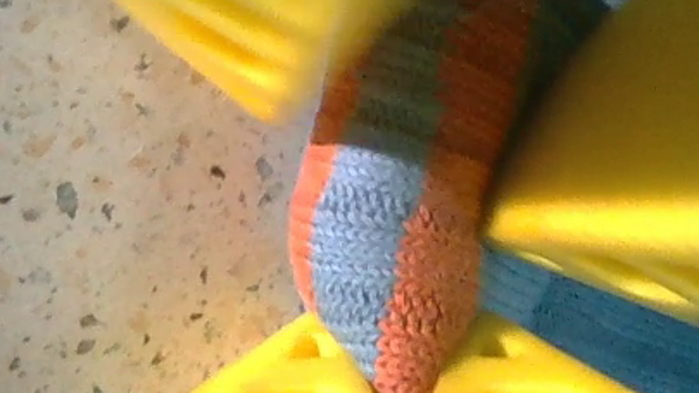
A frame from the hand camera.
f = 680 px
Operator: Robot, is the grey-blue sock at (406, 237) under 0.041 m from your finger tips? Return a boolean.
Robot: True
